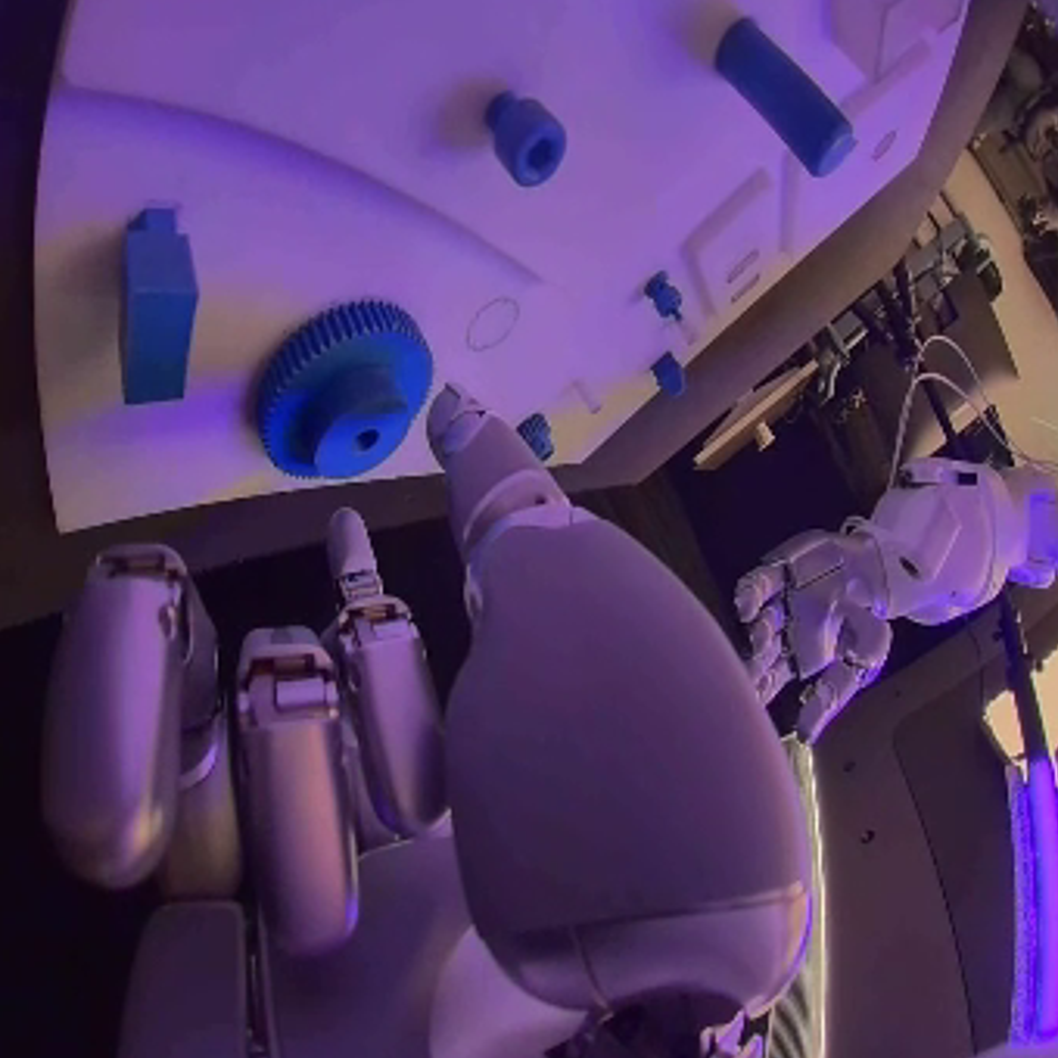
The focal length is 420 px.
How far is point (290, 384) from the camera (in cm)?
10.6
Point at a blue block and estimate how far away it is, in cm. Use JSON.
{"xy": [157, 312], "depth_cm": 5.3}
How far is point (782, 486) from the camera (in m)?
1.821
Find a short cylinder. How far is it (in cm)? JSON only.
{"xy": [527, 138], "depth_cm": 6.5}
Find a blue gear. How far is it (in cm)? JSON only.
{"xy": [343, 390], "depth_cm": 11.3}
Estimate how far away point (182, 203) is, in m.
0.058
